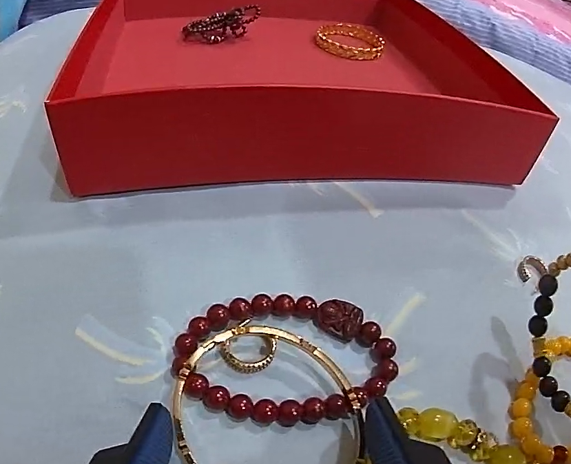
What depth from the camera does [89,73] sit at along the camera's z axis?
20.0cm

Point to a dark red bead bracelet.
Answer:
[286, 358]

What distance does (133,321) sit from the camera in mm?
136

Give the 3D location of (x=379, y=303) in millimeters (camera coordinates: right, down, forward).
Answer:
(35, 26, 155)

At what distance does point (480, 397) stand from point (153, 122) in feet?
0.51

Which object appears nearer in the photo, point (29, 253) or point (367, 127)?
point (29, 253)

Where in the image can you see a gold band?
[351,39]

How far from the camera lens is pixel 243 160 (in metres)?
0.18

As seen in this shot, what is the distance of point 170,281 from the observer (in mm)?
149

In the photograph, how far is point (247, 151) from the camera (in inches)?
6.77

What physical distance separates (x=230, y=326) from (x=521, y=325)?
121 mm

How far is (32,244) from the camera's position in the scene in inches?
5.96

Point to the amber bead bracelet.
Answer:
(563, 401)

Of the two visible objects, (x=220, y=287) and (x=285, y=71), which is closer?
(x=220, y=287)

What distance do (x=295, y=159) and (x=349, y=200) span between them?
3.1cm

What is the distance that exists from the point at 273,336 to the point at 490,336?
0.289 ft

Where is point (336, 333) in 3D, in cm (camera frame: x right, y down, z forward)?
(1.8, 3.5, 14.2)

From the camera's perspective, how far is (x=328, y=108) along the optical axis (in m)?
0.16

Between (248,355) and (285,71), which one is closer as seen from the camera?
(248,355)

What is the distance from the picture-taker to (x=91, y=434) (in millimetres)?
107

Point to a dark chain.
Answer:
[220,24]

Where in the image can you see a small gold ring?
[248,354]
